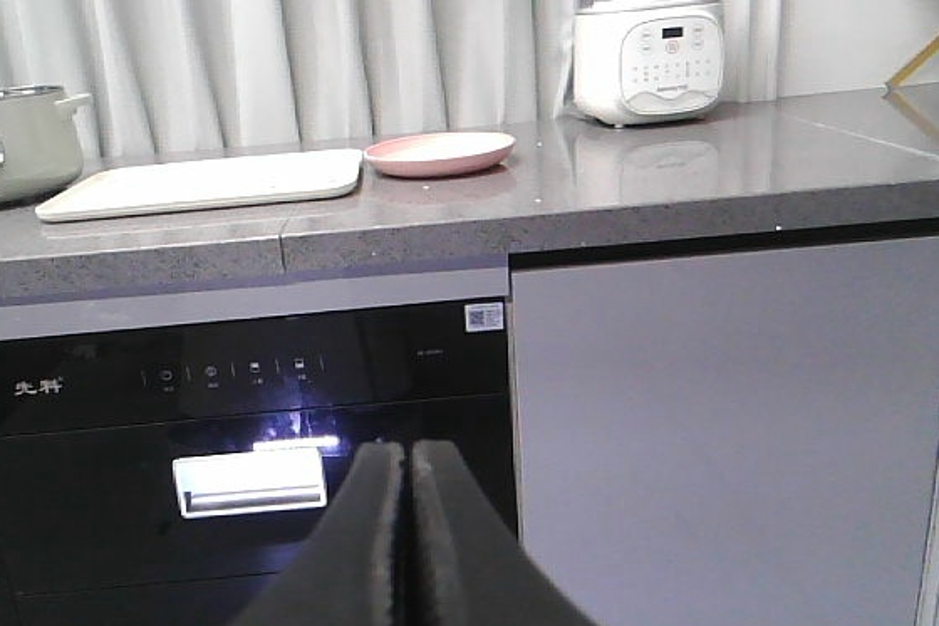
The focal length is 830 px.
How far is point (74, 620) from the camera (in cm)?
100.0
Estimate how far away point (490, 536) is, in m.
0.090
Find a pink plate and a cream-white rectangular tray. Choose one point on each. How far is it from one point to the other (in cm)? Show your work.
Pink plate: pixel (436, 163), depth ≈ 100.3 cm
Cream-white rectangular tray: pixel (332, 175), depth ≈ 106.3 cm
Offset across the image ≈ 13.1 cm
Depth offset = 106.3 − 100.3 = 6.0 cm
Distance = √(offset across the image² + depth offset²) = √(13.1² + 6.0²) = 14.4 cm
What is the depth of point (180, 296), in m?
0.857
